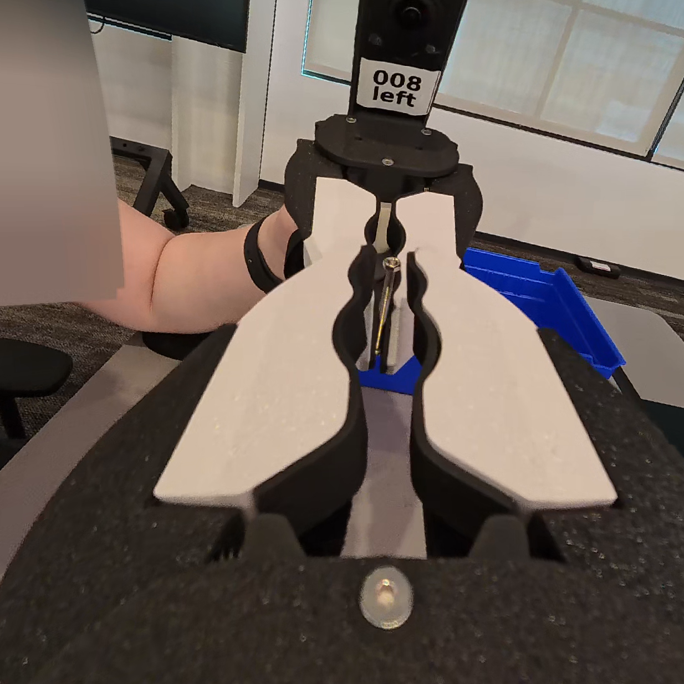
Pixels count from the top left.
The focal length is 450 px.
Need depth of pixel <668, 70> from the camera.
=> 2.274 m
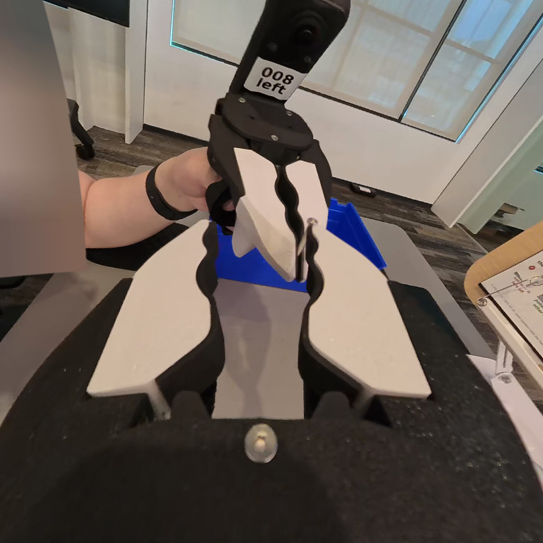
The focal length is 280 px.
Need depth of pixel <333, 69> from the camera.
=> 2.433 m
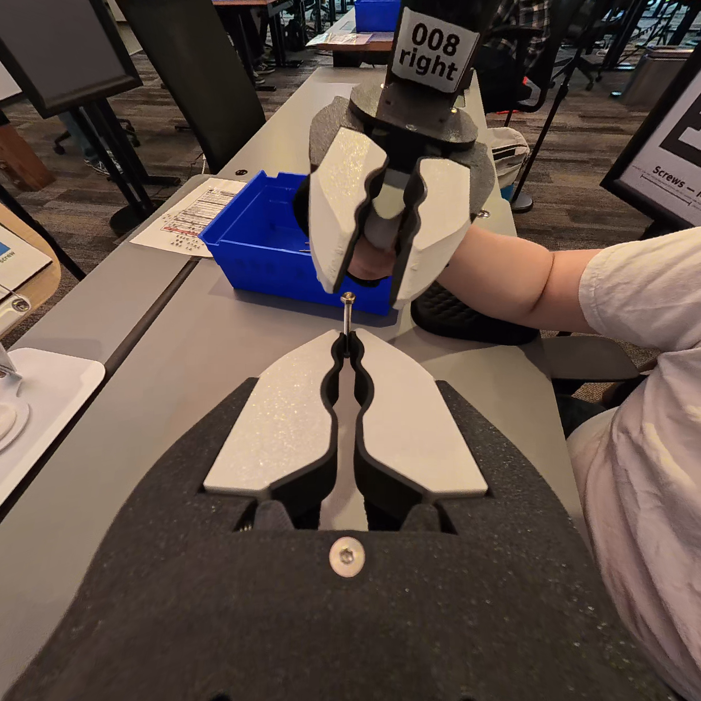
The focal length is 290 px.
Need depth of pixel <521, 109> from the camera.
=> 1.755 m
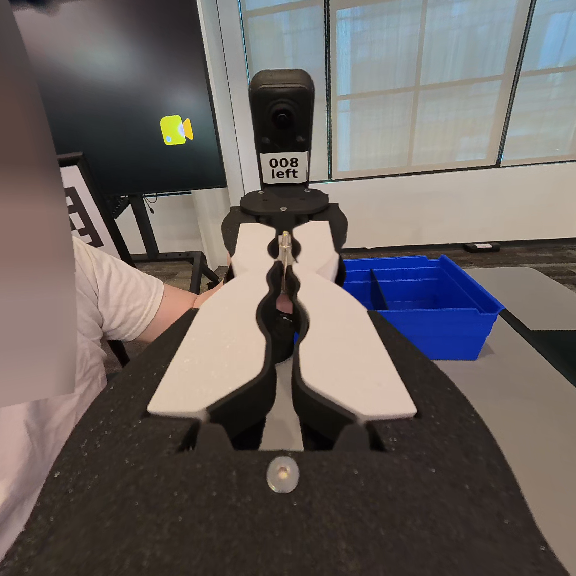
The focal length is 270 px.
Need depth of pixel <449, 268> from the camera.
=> 0.523 m
